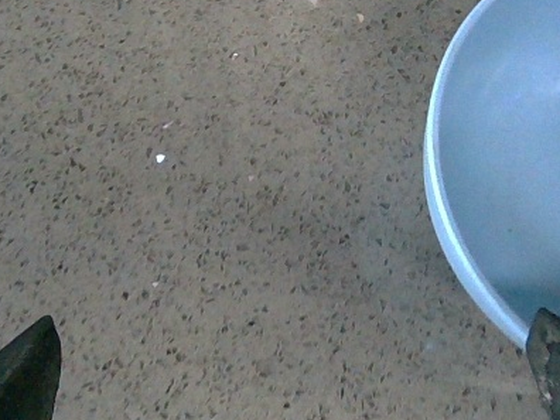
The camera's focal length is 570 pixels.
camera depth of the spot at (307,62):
217 millimetres
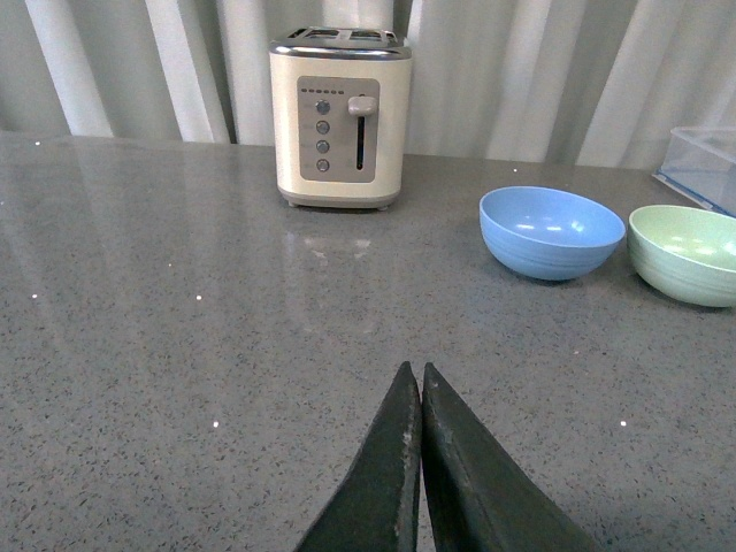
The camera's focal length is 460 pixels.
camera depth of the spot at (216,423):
282 millimetres
